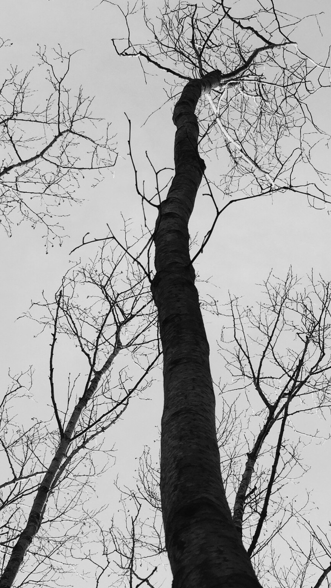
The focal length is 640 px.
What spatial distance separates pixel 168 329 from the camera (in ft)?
7.60

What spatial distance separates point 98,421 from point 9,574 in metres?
1.92

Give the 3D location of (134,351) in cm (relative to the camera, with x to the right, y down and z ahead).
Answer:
(-40, 76, 832)

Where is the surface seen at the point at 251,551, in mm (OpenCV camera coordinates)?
(302, 910, 2173)

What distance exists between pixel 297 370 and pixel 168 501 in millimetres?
1606

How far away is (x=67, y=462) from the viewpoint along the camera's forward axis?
268 inches

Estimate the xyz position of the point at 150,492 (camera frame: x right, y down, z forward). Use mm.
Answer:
(-172, 2358, 7433)

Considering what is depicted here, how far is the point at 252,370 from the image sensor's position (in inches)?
145

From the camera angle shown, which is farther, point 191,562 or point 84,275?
point 84,275

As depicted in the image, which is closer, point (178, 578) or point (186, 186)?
point (178, 578)

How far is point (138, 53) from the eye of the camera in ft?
13.5

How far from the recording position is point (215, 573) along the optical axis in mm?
1346

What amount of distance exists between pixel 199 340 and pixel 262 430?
5.73ft

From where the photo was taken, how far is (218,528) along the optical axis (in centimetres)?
150

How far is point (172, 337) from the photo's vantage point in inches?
89.7

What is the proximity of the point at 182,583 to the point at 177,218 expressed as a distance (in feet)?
5.78

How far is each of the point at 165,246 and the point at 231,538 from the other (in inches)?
57.5

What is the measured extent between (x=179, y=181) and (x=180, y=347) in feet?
4.02

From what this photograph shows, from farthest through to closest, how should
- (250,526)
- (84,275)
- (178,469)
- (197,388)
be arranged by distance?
(84,275)
(250,526)
(197,388)
(178,469)

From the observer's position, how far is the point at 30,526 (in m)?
5.99

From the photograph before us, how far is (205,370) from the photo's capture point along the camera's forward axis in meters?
2.16

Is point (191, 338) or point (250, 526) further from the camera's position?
point (250, 526)

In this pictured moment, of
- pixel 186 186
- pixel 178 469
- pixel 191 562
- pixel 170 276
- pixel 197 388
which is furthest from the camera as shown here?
pixel 186 186
